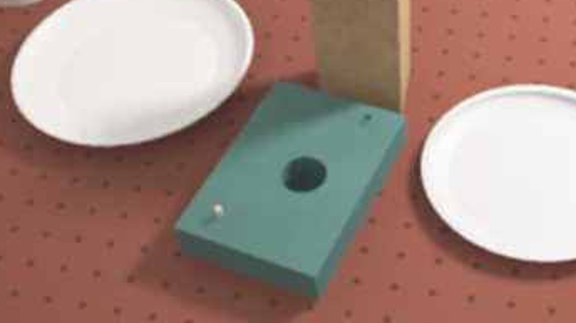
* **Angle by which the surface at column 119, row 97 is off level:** 0 degrees
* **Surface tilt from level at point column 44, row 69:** 22 degrees
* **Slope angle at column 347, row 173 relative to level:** 0 degrees
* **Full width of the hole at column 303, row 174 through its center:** 3.5 cm
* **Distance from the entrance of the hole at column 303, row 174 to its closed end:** 2.9 cm
